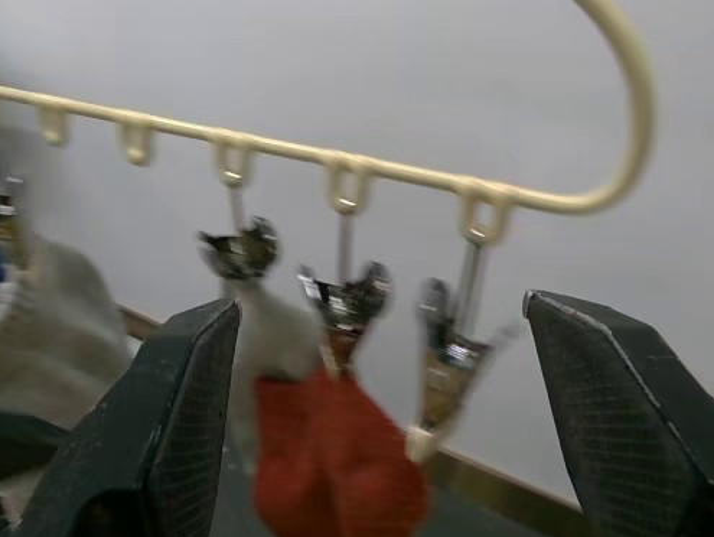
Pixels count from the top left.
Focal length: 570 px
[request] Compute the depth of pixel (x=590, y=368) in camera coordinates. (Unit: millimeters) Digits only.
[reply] 84
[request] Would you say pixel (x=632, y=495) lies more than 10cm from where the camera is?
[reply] no
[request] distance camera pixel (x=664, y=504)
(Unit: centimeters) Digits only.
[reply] 6.7
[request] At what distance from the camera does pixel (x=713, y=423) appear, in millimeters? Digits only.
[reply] 67
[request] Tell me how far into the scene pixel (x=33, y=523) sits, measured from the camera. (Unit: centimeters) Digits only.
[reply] 5.9
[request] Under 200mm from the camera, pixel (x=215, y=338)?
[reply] yes
